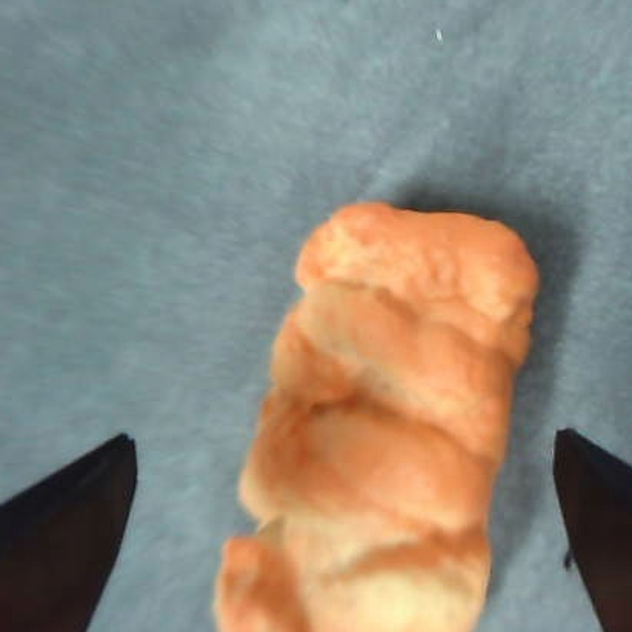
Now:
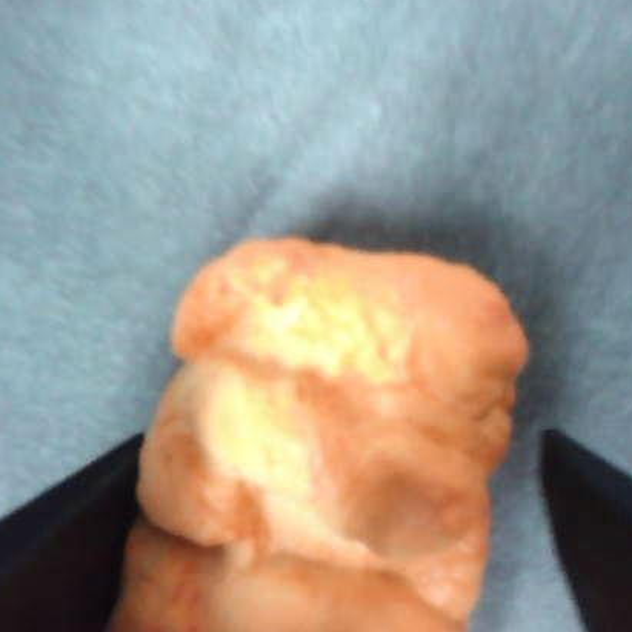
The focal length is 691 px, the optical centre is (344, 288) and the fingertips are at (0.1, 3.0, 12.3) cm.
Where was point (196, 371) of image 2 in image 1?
[311, 295]
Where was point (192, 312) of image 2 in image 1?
[310, 255]
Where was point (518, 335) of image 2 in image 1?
[536, 270]
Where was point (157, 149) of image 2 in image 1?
[289, 155]
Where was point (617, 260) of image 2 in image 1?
out of view
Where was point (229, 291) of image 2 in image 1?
[334, 238]
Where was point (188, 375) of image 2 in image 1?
[306, 299]
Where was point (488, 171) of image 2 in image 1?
[531, 167]
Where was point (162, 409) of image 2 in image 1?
[288, 322]
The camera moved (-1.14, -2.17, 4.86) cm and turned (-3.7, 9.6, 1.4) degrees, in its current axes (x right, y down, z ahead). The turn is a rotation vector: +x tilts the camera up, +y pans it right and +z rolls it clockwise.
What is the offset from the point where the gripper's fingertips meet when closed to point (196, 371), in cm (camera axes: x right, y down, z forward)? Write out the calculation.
In image 1: (311, 295)
Lens distortion: small
Corrected for the turn = (311, 295) rotated by (3.7, -9.6, -1.4) degrees = (192, 252)
Shift in y = 252 - 371 = -119 px
Pixels from centre = 252 - 288 = -36 px
Depth = (focal length * move down - pixels from centre * move ahead) / shift = (691 * (-2.17) - (-36) * 4.86) / (-119) = (-1499.47 - (-174.96)) / (-119) = -1324.51 / (-119) = 11.1 cm
Right of the camera = (x - centre x) * depth / focal length = (196 - 344) * 11.1 / 691 = -2.4 cm
Down from the camera = (y - centre y) * depth / focal length = (371 - 288) * 11.1 / 691 = 1.3 cm
From the fingertips = (right, down, depth) - fingertips = (-2.4, 1.3, 11.1) - (0.1, 3.0, 12.3) = (-2.5, -1.7, -1.2) cm
Would closing now pinch that exact spot? no
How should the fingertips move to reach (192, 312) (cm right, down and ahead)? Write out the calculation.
In image 1: (310, 255)
Lens distortion: small
Corrected for the turn = (310, 255) rotated by (3.7, -9.6, -1.4) degrees = (190, 211)
Shift in y = 211 - 312 = -101 px
Pixels from centre = 211 - 288 = -77 px
Depth = (focal length * move down - pixels from centre * move ahead) / shift = (691 * (-2.17) - (-77) * 4.86) / (-101) = (-1499.47 - (-374.22)) / (-101) = -1125.25 / (-101) = 11.1 cm
Right of the camera = (x - centre x) * depth / focal length = (192 - 344) * 11.1 / 691 = -2.4 cm
Down from the camera = (y - centre y) * depth / focal length = (312 - 288) * 11.1 / 691 = 0.4 cm
From the fingertips = (right, down, depth) - fingertips = (-2.4, 0.4, 11.1) - (0.1, 3.0, 12.3) = (-2.5, -2.6, -1.2) cm
Would closing now pinch that exact spot? no
